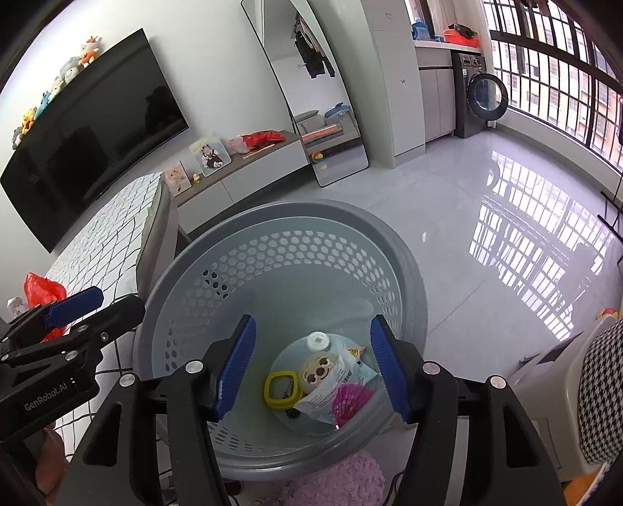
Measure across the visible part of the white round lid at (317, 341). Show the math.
Actual size ≈ 4.3 cm
Edges: (306, 343), (329, 339)
Size in pixels = sqrt((329 - 306)^2 + (343 - 339)^2) = 23 px
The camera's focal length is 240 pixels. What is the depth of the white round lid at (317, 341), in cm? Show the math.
Distance = focal length * actual size / size in pixels = 240 * 4.3 / 23 = 44.9 cm
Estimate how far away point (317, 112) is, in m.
1.294
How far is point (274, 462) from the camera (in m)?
0.094
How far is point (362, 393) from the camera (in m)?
0.296
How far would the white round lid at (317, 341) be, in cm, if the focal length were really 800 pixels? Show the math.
Distance = focal length * actual size / size in pixels = 800 * 4.3 / 23 = 149.6 cm
